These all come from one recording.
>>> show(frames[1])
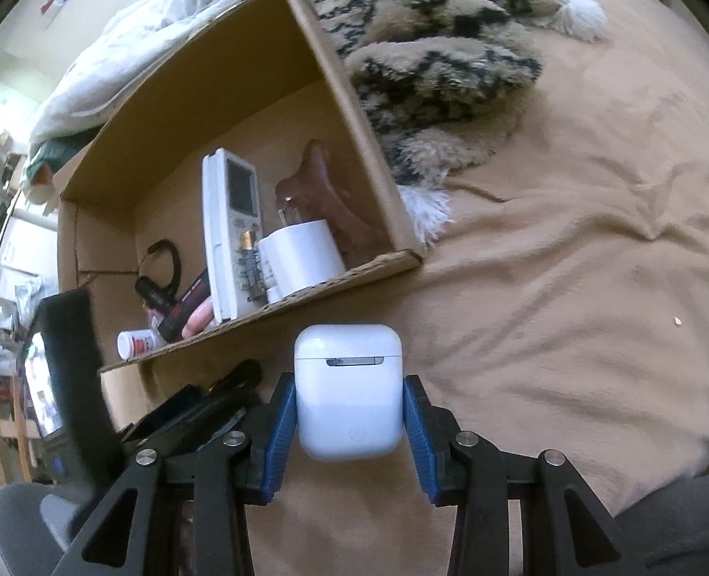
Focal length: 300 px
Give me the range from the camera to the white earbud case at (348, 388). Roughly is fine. 10 cm
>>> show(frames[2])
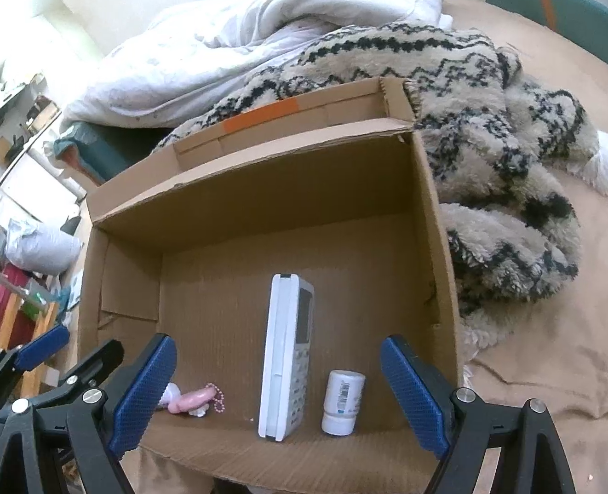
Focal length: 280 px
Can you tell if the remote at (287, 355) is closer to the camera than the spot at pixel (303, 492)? nope
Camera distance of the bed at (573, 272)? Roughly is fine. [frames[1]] 14 cm
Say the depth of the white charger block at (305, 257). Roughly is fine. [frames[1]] 17 cm
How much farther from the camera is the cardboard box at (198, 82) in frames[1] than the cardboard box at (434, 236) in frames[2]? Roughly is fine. 3 cm
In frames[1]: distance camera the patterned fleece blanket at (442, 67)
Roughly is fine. 14 cm
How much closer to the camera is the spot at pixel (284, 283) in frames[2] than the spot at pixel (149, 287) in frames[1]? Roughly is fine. 4 cm
